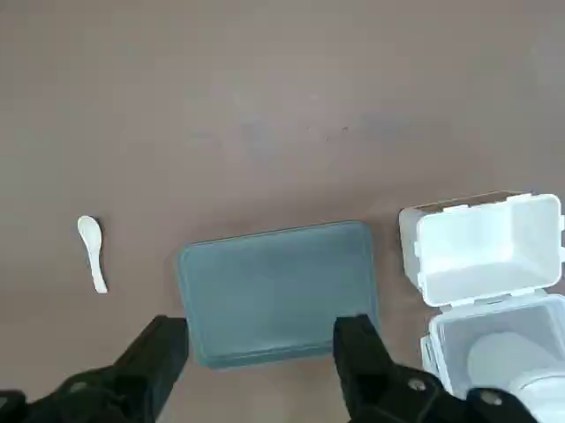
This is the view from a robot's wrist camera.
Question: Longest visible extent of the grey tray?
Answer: 35.7 cm

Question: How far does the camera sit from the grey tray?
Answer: 62.7 cm

